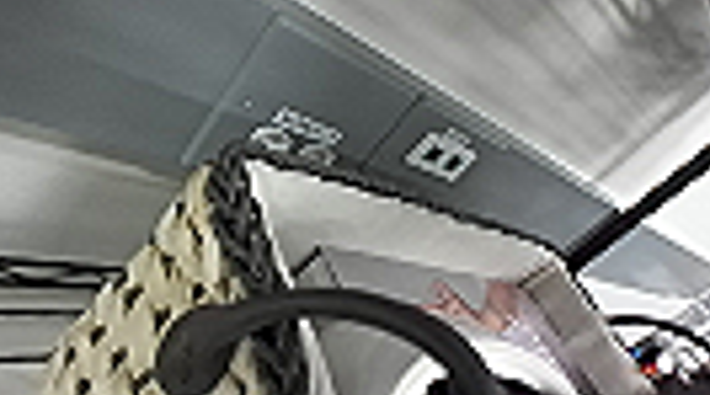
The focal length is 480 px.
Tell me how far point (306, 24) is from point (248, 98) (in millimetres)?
58

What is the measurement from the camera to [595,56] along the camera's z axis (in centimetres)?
45.9

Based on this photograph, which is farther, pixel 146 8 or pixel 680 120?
pixel 680 120

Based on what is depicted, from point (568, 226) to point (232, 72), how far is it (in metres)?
0.494

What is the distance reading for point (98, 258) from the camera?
1.342ft

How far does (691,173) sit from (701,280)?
0.753 metres

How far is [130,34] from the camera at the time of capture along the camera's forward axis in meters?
0.243

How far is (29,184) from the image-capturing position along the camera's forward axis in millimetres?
337

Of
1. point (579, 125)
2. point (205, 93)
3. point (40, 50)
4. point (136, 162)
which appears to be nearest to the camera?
point (40, 50)

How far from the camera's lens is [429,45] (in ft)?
1.238

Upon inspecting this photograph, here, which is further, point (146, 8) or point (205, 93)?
point (205, 93)

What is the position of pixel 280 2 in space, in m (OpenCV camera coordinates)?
(-0.041, -0.108, 0.264)

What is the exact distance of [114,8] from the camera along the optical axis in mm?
231

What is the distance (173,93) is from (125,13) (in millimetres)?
51

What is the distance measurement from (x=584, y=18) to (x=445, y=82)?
0.142m

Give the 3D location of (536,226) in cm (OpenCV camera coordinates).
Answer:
(22.3, 3.6, 57.8)

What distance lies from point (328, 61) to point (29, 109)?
0.164 metres

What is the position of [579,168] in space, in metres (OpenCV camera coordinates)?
(0.288, -0.038, 0.599)

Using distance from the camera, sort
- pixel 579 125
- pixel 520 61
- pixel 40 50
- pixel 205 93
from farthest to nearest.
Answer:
pixel 579 125 > pixel 520 61 > pixel 205 93 > pixel 40 50

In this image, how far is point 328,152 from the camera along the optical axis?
1.166ft

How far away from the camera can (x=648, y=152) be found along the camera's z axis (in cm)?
63.2

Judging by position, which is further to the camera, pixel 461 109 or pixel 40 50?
pixel 461 109

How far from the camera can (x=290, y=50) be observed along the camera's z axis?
0.283 meters
